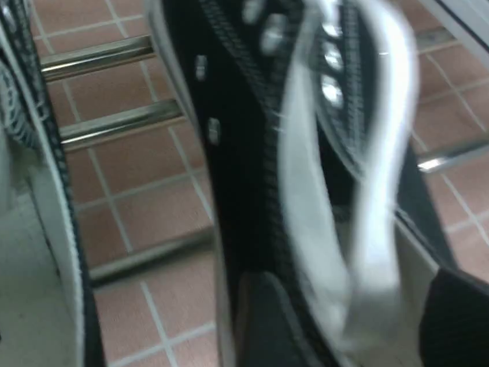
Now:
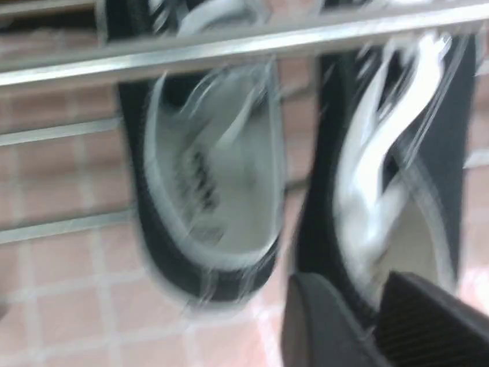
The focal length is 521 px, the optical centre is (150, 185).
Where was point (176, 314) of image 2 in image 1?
out of view
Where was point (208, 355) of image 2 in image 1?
out of view
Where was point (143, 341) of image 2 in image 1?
out of view
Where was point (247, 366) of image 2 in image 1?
out of view
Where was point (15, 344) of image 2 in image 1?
out of view
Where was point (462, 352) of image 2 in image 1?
on the gripper
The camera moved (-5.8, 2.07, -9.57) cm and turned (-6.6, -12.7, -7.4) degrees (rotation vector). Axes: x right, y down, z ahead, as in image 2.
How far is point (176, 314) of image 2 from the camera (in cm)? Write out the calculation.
Same point in image 1: out of view, so can't triangulate
Depth ≈ 33.0 cm
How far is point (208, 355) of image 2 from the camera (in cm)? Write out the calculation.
Same point in image 1: out of view, so can't triangulate
Depth ≈ 32.0 cm
